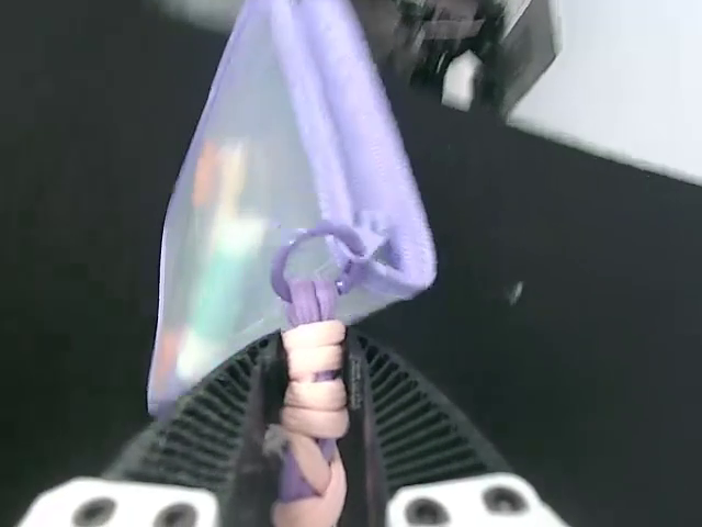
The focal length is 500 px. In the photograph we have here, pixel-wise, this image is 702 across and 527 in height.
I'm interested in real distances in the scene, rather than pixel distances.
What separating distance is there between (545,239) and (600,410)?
12.8cm

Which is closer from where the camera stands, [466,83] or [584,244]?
[584,244]

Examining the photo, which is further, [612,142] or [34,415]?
[612,142]

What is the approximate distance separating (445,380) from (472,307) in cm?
5.6

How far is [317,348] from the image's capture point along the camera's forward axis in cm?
12.6

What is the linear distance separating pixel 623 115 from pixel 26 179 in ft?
2.444

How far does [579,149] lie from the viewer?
42.9 centimetres

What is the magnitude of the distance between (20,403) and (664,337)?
1.419 feet

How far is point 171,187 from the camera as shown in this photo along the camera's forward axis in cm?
33.9

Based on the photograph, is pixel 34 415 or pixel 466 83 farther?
pixel 466 83

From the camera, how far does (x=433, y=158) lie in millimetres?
393

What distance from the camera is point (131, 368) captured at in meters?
0.293

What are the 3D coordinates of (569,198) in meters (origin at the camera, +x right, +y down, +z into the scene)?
(0.183, -0.048, 0.407)

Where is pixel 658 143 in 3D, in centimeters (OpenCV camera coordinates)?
(41.1, -14.9, 65.5)

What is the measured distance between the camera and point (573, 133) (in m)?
0.823

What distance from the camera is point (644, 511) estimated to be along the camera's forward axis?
32.5 cm

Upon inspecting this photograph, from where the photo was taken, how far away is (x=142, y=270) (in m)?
0.315
